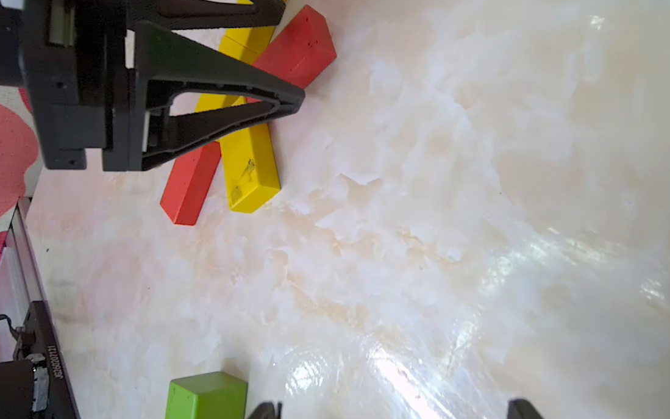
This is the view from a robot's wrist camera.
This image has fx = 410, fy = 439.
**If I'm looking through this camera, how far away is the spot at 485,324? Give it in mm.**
About 148 mm from the camera.

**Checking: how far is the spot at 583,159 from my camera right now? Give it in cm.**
13.0 cm, roughly.

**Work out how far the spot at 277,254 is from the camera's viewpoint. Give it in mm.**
It's about 236 mm away.

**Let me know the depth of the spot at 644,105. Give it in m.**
Roughly 0.119 m.

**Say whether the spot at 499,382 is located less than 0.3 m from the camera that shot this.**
yes

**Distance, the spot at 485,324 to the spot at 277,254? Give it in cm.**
About 12.5 cm.

